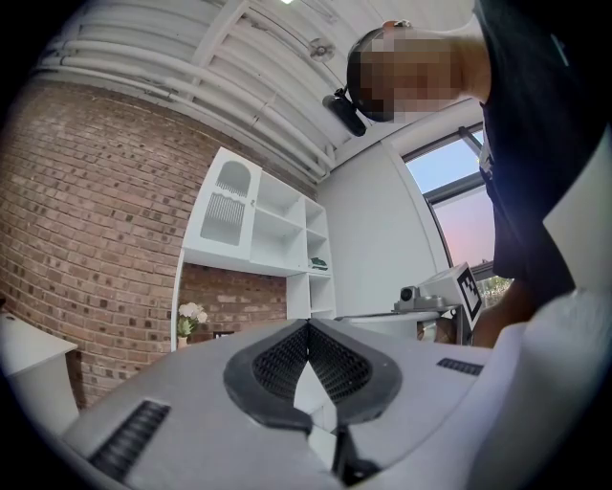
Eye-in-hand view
- In this picture, how far from the camera is the flower vase at x=189, y=316? I need it in cm.
= 55
- I want to know how far the surface at x=439, y=246 is from the camera. I need it in cm.
= 95
- Given 50 centimetres, is the surface at x=181, y=185 nearer the camera than that?
= no
- Estimate the distance between the camera and the surface at x=334, y=188. I need it in cm.
= 191
- Which is nearest the camera out of the surface at x=282, y=211 and the surface at x=363, y=160?
= surface at x=282, y=211
- In the actual world, the flower vase at x=189, y=316 is how far from the surface at x=282, y=211? I need it in cm.
= 111
- how far is it the surface at x=334, y=188 to the surface at x=439, y=246
I need it in cm.
= 145
- Could you tell me how far apart the surface at x=363, y=160 and the surface at x=181, y=185 really are? I need it in cm.
= 201
